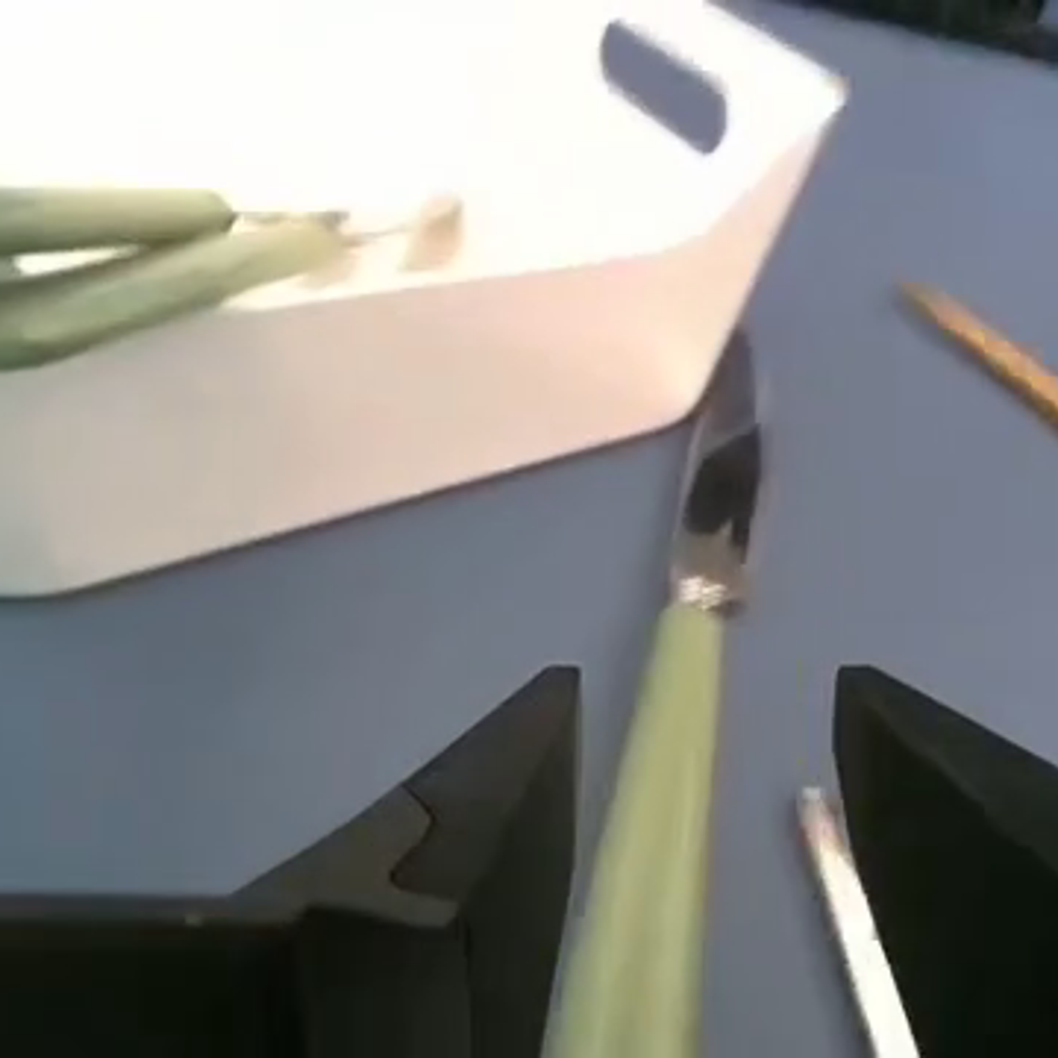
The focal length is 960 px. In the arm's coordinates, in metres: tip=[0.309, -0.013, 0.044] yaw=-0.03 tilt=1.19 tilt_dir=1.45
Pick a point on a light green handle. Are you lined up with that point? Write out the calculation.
Light green handle: pixel (630, 980)
Going straight down, the gripper lands at: (617, 902)
Gap right in the picture ≈ 0.002 m
Gap up in the picture ≈ -0.011 m
Picture right, in the arm's axes = (cos(yaw), sin(yaw)) = (cos(-0.03), sin(-0.03)) = (1.000, -0.030)
Picture up, in the arm's axes = (-sin(yaw), cos(yaw)) = (0.030, 1.000)
Move = gap right × picture right + gap up × picture up = 0.002 × (1.000, -0.030) + (-0.011) × (0.030, 1.000) = (0.002, -0.011) m
Target = tip + move = (0.309, -0.013) + (0.002, -0.011) = (0.311, -0.024) m
Length of the move = √(0.002² + (-0.011)²) = 0.011 m
Lined up (within 0.02 m)? 0.011 < 0.02, so yes
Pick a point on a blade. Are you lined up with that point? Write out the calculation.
Blade: pixel (730, 436)
Going straight down, the gripper lands at: (617, 902)
Gap right in the picture ≈ 0.028 m
Gap up in the picture ≈ 0.123 m
Picture right, in the arm's axes = (cos(yaw), sin(yaw)) = (cos(-0.03), sin(-0.03)) = (1.000, -0.030)
Picture up, in the arm's axes = (-sin(yaw), cos(yaw)) = (0.030, 1.000)
Move = gap right × picture right + gap up × picture up = 0.028 × (1.000, -0.030) + 0.123 × (0.030, 1.000) = (0.032, 0.122) m
Target = tip + move = (0.309, -0.013) + (0.032, 0.122) = (0.341, 0.109) m
Length of the move = √(0.032² + 0.122²) = 0.126 m
Lined up (within 0.02 m)? 0.126 ≥ 0.02, so no
